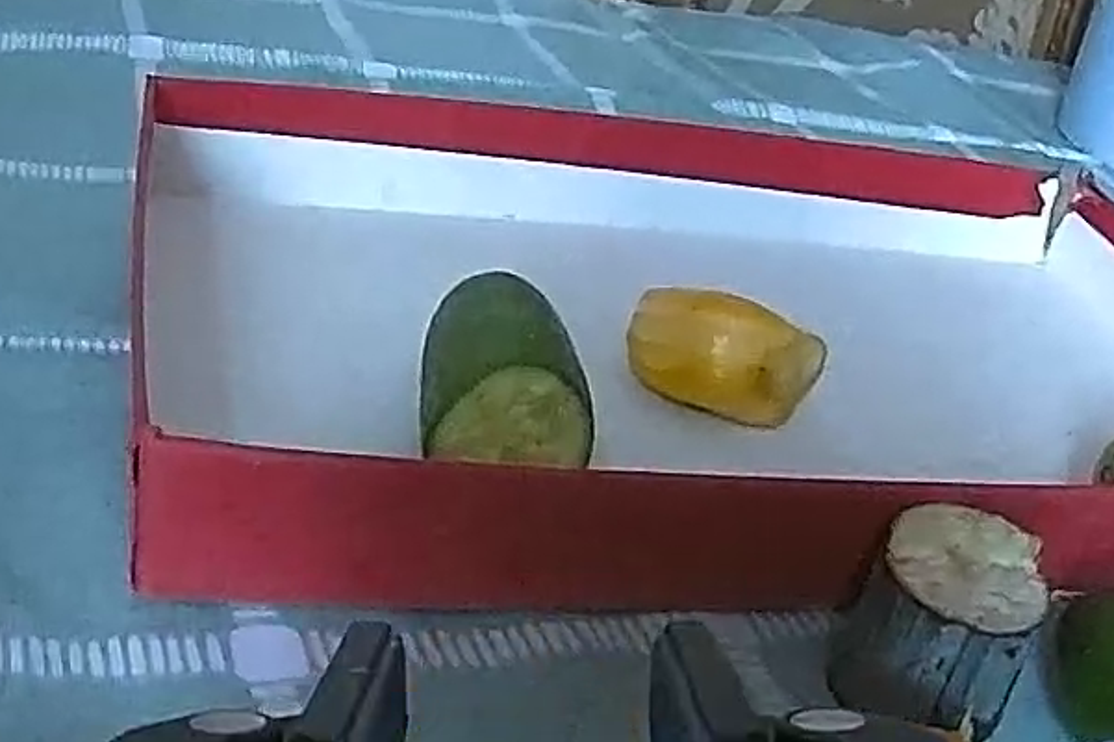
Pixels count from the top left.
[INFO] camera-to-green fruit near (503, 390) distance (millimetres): 264
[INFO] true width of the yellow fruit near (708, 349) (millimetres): 28
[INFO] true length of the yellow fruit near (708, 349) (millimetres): 47
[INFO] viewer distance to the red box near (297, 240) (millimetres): 375
